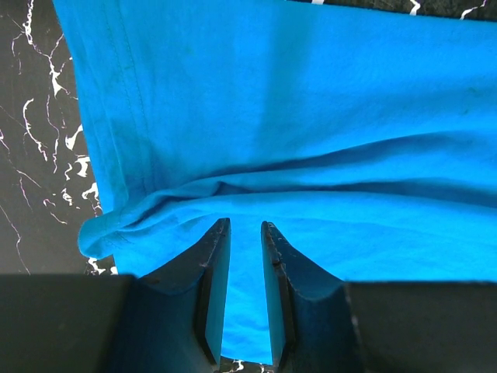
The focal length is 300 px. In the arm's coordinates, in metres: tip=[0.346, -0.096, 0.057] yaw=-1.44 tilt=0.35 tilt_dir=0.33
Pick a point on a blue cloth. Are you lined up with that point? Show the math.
Blue cloth: pixel (338, 124)
Going straight down, the gripper lands at: (249, 202)
Gap right in the image: about 0.044 m
Gap up in the image: about 0.043 m
Image right, in the arm's axes = (cos(yaw), sin(yaw)) = (cos(-1.44), sin(-1.44)) = (0.130, -0.991)
Image up, in the arm's axes = (-sin(yaw), cos(yaw)) = (0.991, 0.130)
Move = gap right * image right + gap up * image up = 0.044 * (0.130, -0.991) + 0.043 * (0.991, 0.130) = (0.048, -0.038) m
Goal = tip + move = (0.346, -0.096) + (0.048, -0.038) = (0.394, -0.134) m
Distance to move = sqrt(0.048^2 + (-0.038)^2) = 0.061 m
Lined up (within 0.02 m)? 0.061 >= 0.02, so no
